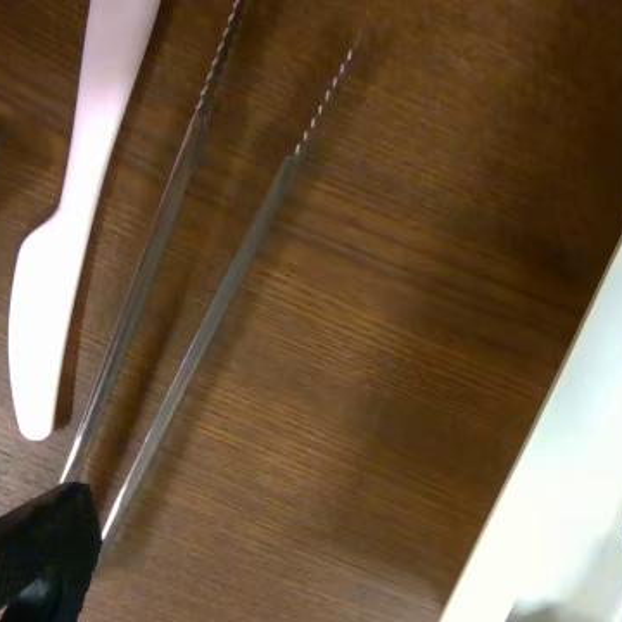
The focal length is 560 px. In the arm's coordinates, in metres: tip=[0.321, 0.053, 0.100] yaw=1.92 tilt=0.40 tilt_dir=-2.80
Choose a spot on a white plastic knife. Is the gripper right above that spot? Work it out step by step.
White plastic knife: pixel (49, 303)
Where the gripper would land: (364, 388)
Error right in the picture ≈ -0.111 m
Error up in the picture ≈ 0.031 m
Picture right, in the arm's axes = (cos(yaw), sin(yaw)) = (cos(1.92), sin(1.92)) = (-0.342, 0.940)
Picture up, in the arm's axes = (-sin(yaw), cos(yaw)) = (-0.940, -0.342)
Move = error right · picture right + error up · picture up = -0.111 · (-0.342, 0.940) + 0.031 · (-0.940, -0.342) = (0.009, -0.115) m
Goal = tip + move = (0.321, 0.053) + (0.009, -0.115) = (0.330, -0.062) m
Length of the move = √(0.009² + (-0.115)²) = 0.115 m
Lined up (within 0.02 m)? 0.115 ≥ 0.02, so no
